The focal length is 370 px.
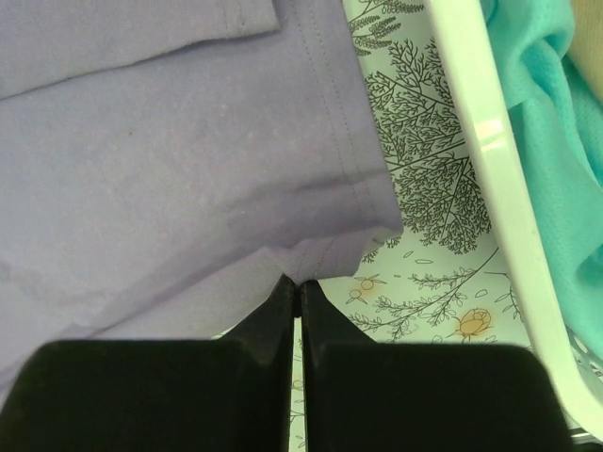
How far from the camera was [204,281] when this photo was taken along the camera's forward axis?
0.21 meters

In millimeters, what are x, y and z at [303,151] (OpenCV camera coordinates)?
(1, -37, 175)

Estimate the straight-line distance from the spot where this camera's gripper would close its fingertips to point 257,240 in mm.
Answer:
55

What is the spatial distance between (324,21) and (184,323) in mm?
179

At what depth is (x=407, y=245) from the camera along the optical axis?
194 mm

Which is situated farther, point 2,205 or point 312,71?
point 2,205

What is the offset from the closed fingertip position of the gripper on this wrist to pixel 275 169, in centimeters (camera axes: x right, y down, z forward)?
(-1.1, -4.9, 3.0)

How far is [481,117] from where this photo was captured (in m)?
0.08

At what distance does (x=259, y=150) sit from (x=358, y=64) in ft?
0.19

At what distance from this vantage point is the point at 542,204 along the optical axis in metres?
0.10

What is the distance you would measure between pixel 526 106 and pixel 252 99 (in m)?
0.12

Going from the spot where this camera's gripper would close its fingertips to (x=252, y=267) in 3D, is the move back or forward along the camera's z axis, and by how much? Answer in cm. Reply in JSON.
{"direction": "forward", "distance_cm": 5.4}

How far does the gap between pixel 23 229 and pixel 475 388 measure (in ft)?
0.80

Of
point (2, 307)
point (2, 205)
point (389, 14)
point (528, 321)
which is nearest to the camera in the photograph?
point (528, 321)

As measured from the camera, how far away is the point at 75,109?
0.575ft

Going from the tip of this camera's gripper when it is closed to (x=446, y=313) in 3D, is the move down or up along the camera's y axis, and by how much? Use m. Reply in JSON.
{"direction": "down", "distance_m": 0.028}

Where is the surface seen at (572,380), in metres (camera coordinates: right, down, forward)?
(0.085, 0.047, 0.115)

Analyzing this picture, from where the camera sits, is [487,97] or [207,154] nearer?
[487,97]

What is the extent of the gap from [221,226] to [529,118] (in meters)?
0.15

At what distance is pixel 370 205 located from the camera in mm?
185

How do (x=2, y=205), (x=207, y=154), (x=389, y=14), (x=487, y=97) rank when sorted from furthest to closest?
(x=2, y=205)
(x=207, y=154)
(x=389, y=14)
(x=487, y=97)

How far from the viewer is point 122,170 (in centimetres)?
18.7

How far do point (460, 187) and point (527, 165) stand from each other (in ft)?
0.29

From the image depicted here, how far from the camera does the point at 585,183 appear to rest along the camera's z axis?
0.310 ft

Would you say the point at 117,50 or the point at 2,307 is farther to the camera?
the point at 2,307

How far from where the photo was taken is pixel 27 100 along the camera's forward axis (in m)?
0.17

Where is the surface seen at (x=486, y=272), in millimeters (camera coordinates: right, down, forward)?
(99, 23, 197)
